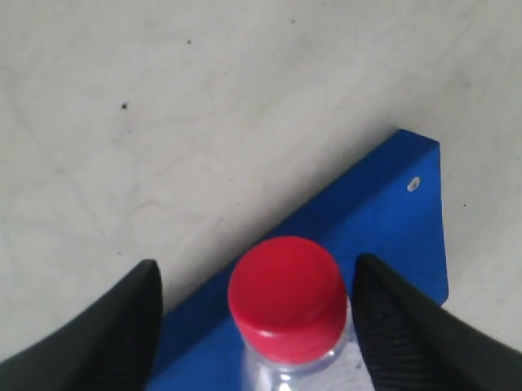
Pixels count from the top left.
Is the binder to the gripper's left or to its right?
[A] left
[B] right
[B]
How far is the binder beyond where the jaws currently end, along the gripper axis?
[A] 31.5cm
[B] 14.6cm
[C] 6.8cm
[C]
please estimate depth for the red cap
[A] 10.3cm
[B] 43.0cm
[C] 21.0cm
[A]
